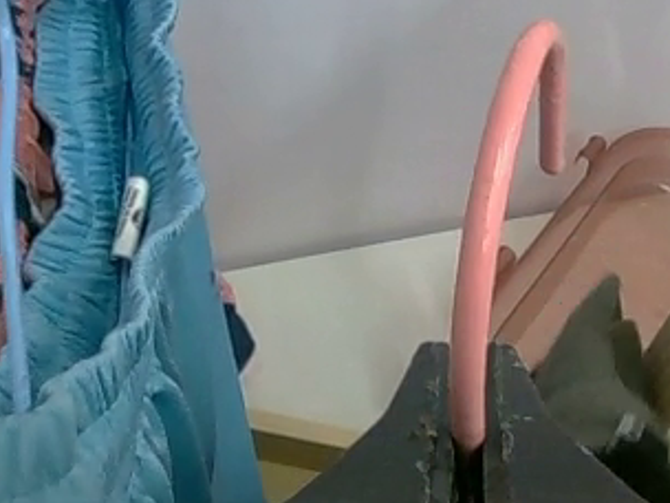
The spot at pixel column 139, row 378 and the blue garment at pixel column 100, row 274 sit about 3.4 inches from each other.
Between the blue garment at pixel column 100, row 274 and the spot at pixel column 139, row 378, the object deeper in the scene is the blue garment at pixel column 100, row 274.
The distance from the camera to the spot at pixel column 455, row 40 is 25.2 inches.
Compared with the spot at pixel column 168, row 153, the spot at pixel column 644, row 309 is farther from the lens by 17.4 inches.
